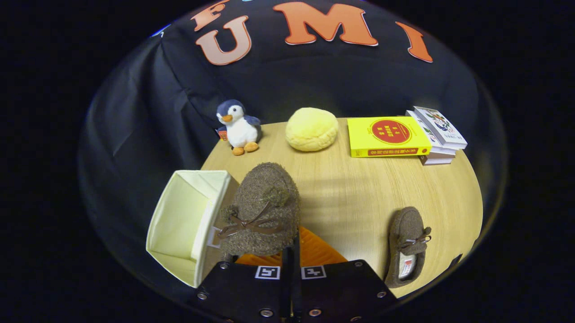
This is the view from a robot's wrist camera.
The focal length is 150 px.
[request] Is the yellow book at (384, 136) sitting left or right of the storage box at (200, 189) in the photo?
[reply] Right.
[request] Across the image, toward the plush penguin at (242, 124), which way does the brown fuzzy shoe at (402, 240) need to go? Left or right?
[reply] Left.
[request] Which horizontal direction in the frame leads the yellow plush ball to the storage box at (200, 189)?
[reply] Left.
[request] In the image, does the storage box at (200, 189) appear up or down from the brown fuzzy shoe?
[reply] Up.
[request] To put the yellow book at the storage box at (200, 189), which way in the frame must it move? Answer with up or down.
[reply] Down.
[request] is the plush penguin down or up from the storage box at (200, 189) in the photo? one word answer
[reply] Up.
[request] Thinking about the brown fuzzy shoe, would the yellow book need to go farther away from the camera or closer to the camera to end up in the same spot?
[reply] Closer.
